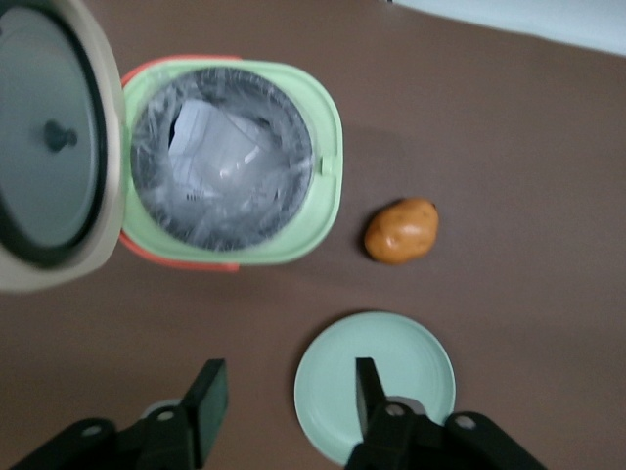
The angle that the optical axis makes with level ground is 87 deg.
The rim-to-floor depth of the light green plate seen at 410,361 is 1.1 cm.
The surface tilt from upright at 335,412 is 88 deg.
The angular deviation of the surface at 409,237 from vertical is 83 deg.
